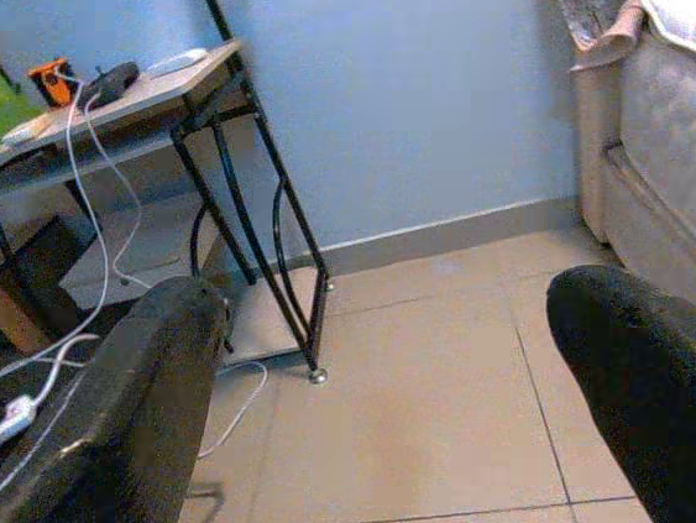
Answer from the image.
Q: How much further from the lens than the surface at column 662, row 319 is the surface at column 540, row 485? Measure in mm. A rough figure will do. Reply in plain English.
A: Estimated 711 mm.
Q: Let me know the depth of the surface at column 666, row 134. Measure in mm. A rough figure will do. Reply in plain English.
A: About 722 mm from the camera.
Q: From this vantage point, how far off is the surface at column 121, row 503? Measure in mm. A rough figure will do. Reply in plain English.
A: The surface at column 121, row 503 sits about 67 mm away.
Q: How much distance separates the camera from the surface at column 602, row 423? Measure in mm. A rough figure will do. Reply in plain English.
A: Looks like 86 mm.
